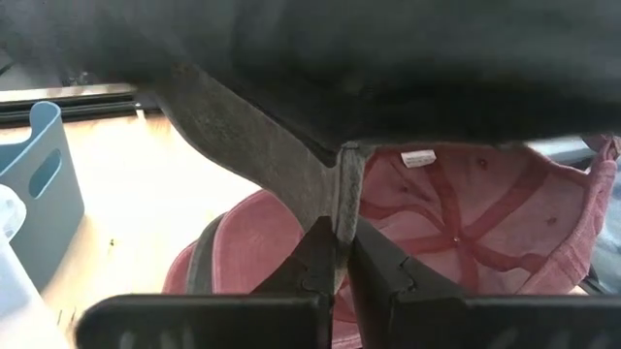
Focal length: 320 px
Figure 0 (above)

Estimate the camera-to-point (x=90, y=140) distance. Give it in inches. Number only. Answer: 19.4
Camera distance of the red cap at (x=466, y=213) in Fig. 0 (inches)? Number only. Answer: 11.2
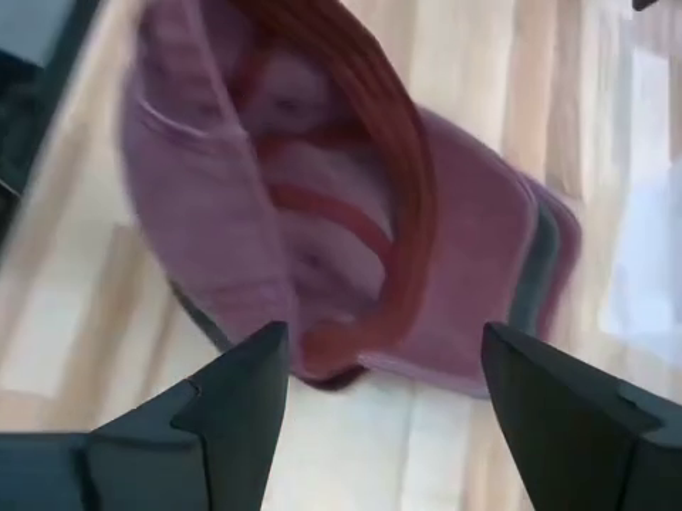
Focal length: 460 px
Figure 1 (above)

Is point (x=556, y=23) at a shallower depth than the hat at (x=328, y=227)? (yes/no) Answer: No.
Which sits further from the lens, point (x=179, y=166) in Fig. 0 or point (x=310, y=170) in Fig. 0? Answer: point (x=179, y=166) in Fig. 0
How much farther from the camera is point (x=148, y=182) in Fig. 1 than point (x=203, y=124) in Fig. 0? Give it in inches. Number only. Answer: 1.6
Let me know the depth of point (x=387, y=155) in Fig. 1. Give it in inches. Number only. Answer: 11.3
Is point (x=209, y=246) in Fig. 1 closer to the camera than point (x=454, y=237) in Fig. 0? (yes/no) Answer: Yes.
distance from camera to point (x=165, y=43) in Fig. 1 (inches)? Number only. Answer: 6.0
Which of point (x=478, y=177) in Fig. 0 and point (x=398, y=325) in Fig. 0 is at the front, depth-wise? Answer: point (x=398, y=325) in Fig. 0
